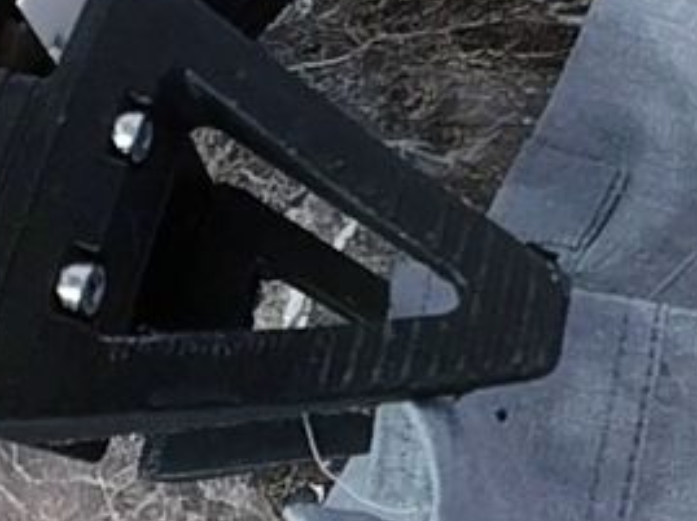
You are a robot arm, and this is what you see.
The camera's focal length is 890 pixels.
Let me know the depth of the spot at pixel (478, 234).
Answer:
12.7 centimeters
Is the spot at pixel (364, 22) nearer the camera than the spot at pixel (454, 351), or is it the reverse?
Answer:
the spot at pixel (454, 351)
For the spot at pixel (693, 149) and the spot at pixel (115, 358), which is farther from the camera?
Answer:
the spot at pixel (693, 149)
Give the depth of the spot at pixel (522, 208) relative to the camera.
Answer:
22.3 centimeters
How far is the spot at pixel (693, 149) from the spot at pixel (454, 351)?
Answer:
10.8 centimeters
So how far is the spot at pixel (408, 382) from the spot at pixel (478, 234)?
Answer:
2.4 centimeters
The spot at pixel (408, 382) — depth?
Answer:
12.2 centimeters
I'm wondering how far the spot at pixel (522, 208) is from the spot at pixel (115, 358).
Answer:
13.7 centimeters
